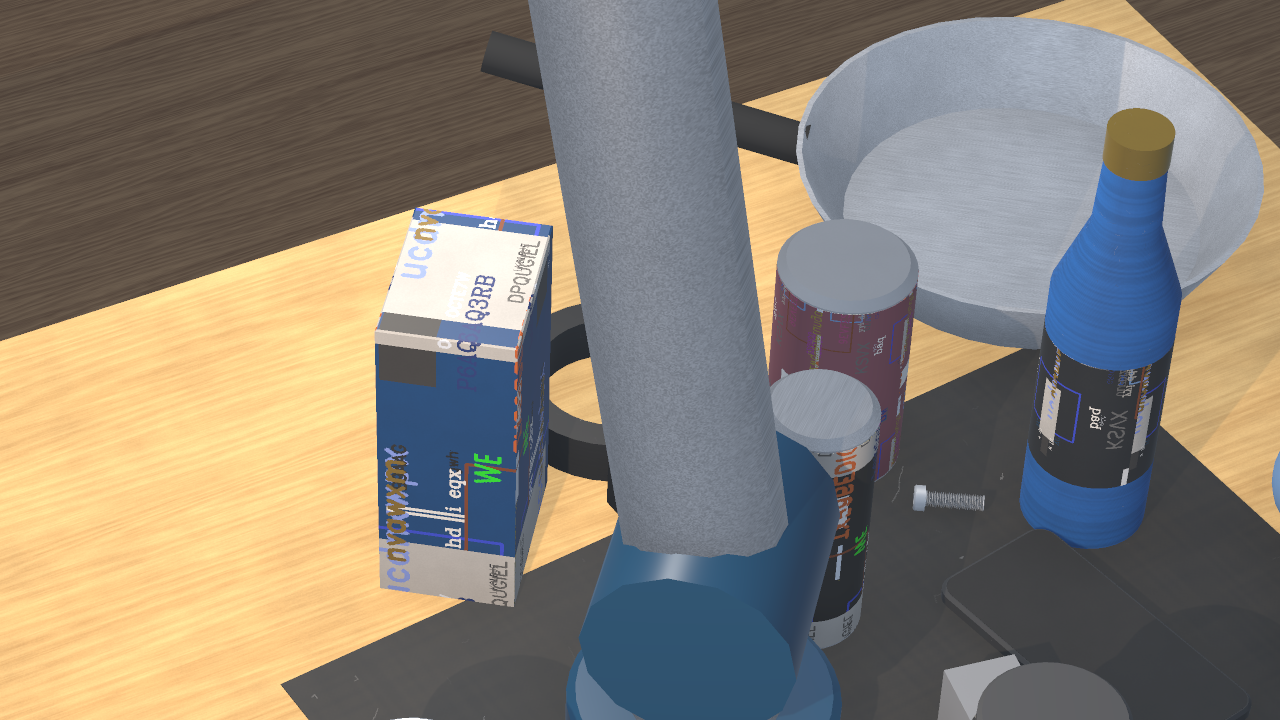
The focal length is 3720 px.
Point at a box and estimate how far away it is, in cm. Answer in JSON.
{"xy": [463, 405], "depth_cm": 164.2}
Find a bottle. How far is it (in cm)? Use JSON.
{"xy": [1106, 349], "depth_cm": 167.9}
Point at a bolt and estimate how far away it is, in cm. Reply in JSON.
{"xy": [945, 500], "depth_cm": 177.3}
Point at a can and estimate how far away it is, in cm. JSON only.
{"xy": [848, 314], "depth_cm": 170.6}
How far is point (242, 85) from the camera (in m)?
3.147
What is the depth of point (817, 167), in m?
1.920
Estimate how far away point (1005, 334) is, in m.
1.852
